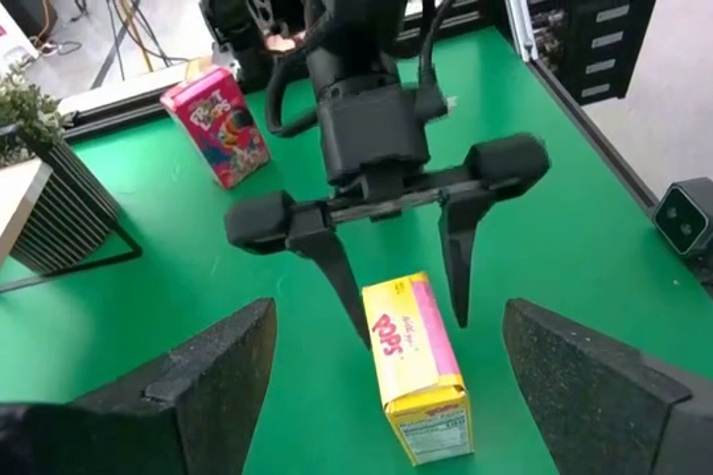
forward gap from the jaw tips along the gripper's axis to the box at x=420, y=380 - 70 mm.
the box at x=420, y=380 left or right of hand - Right.
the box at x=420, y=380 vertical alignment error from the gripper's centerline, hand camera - 74 mm down.
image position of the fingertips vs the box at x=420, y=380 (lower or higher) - Higher.
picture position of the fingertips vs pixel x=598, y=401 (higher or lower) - Higher.
